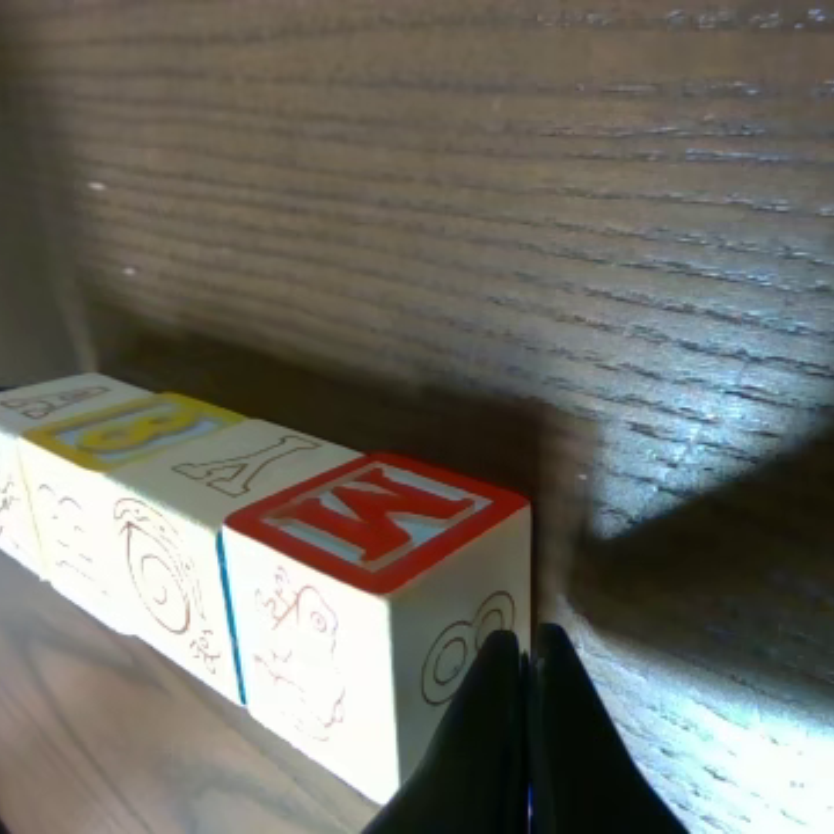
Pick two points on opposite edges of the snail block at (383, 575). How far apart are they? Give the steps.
True size ≈ 4.4 cm
Opposite edges: (256, 714), (471, 480)
Apparent size = √((471 − 256)² + (714 − 480)²) = 318 px
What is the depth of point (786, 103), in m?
0.070
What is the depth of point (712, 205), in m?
0.077
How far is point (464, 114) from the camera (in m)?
0.091
